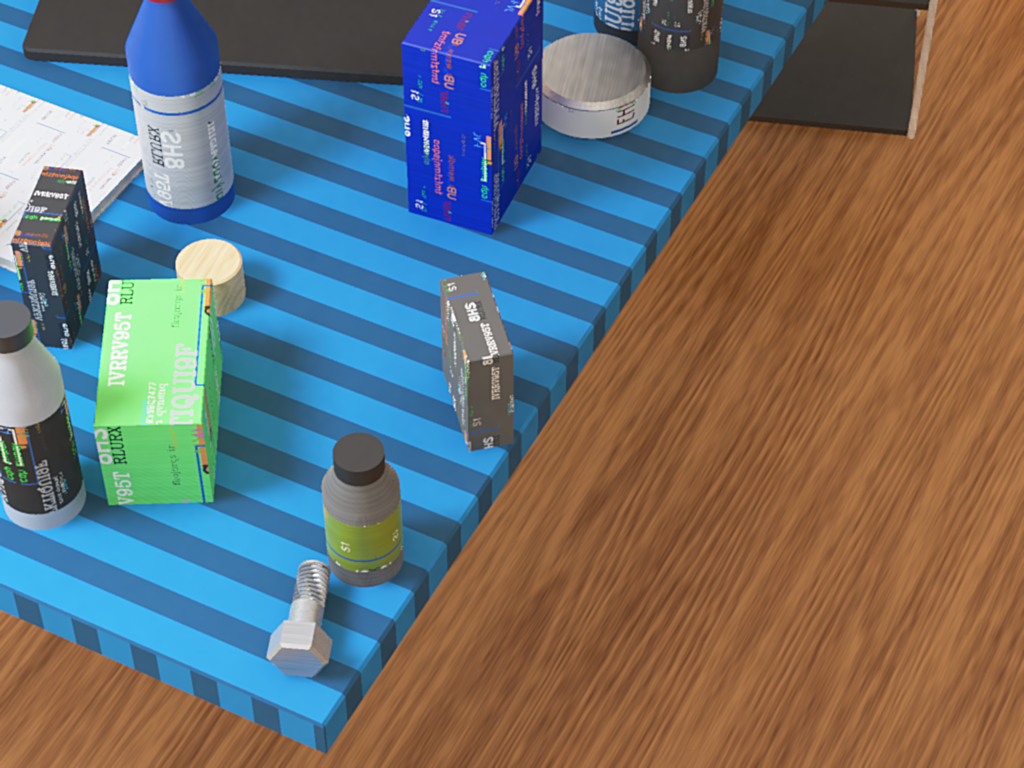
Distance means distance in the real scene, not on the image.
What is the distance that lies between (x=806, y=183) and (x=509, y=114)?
142.4 centimetres

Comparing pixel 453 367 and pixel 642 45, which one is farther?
pixel 642 45

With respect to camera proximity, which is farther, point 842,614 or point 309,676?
point 842,614

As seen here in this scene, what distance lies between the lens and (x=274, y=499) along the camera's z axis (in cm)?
144.4

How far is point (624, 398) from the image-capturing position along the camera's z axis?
8.817ft

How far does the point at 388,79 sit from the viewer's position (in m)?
1.704

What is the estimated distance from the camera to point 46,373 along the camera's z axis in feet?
4.427

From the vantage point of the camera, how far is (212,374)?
57.36 inches

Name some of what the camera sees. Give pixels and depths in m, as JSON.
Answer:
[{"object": "bottle", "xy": [362, 513], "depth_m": 1.348}]

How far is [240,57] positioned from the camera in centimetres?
171.2

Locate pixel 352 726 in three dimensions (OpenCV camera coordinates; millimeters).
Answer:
(-163, 349, 2382)

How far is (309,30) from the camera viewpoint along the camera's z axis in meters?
1.733

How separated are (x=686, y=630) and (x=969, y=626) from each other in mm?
299

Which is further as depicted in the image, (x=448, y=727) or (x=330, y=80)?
(x=448, y=727)

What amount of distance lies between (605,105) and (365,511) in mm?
428

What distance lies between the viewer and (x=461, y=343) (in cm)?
141.9

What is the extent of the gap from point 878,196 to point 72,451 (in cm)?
170.0

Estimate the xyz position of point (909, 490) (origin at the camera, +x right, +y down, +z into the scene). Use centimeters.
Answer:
(44.2, 11.8, 259.5)
